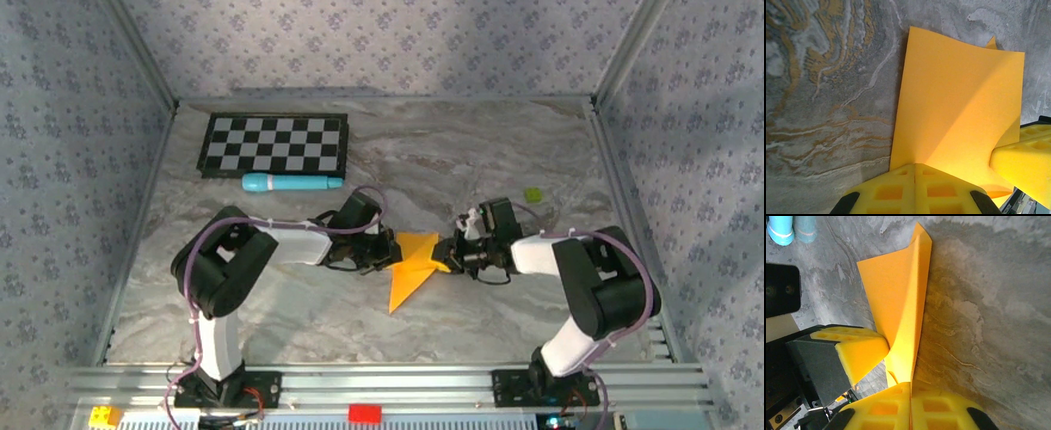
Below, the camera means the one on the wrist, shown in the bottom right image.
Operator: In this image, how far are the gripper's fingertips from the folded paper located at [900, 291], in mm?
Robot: 54 mm
